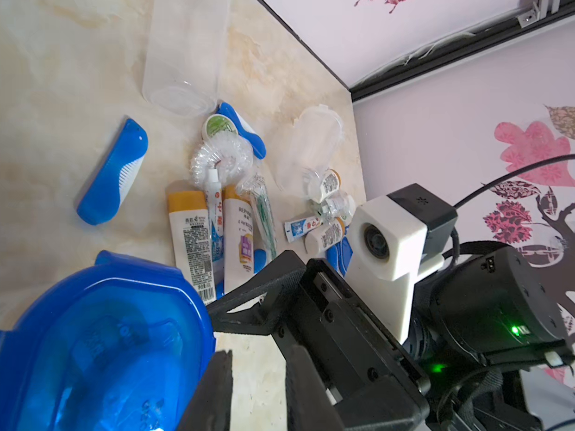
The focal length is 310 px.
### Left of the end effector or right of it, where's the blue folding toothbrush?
left

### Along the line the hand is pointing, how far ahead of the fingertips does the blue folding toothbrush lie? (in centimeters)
18.0cm

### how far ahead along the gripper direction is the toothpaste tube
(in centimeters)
34.7cm

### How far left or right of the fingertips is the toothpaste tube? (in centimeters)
right: 6.6cm

